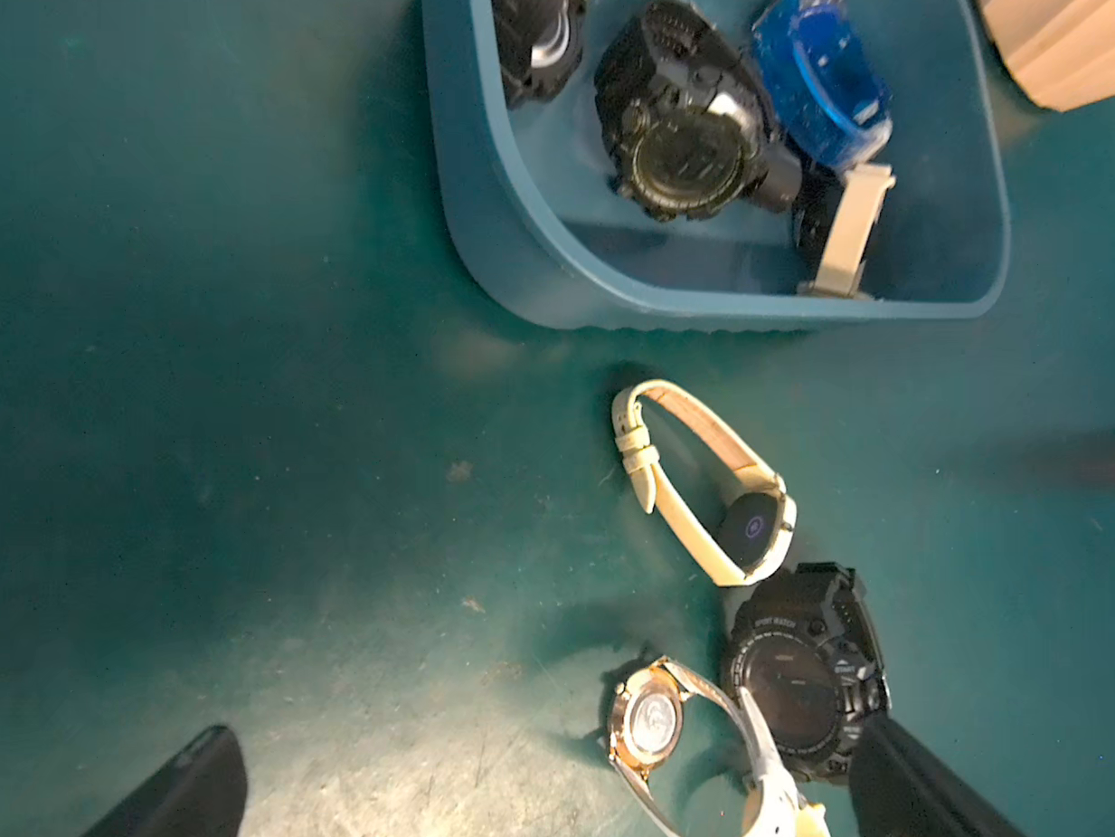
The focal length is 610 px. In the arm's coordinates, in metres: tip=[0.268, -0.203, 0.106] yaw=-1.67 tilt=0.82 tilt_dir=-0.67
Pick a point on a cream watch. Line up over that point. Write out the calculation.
Cream watch: pixel (743, 555)
Going straight down, the gripper lands at: (387, 611)
Gap right in the picture ≈ 0.123 m
Gap up in the picture ≈ 0.010 m
Picture right, in the arm's axes = (cos(yaw), sin(yaw)) = (cos(-1.67), sin(-1.67)) = (-0.099, -0.995)
Picture up, in the arm's axes = (-sin(yaw), cos(yaw)) = (0.995, -0.099)
Move = gap right × picture right + gap up × picture up = 0.123 × (-0.099, -0.995) + 0.010 × (0.995, -0.099) = (-0.002, -0.123) m
Goal = tip + move = (0.268, -0.203) + (-0.002, -0.123) = (0.266, -0.326) m
Length of the move = √((-0.002)² + (-0.123)²) = 0.123 m
Lined up already (within 0.02 m)? 0.123 ≥ 0.02, so no
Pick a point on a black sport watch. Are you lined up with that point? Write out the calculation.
Black sport watch: pixel (804, 645)
Going straight down, the gripper lands at: (387, 611)
Gap right in the picture ≈ 0.133 m
Gap up in the picture ≈ -0.017 m
Picture right, in the arm's axes = (cos(yaw), sin(yaw)) = (cos(-1.67), sin(-1.67)) = (-0.099, -0.995)
Picture up, in the arm's axes = (-sin(yaw), cos(yaw)) = (0.995, -0.099)
Move = gap right × picture right + gap up × picture up = 0.133 × (-0.099, -0.995) + (-0.017) × (0.995, -0.099) = (-0.030, -0.131) m
Goal = tip + move = (0.268, -0.203) + (-0.030, -0.131) = (0.238, -0.334) m
Length of the move = √((-0.030)² + (-0.131)²) = 0.134 m
Lined up (within 0.02 m)? 0.134 ≥ 0.02, so no
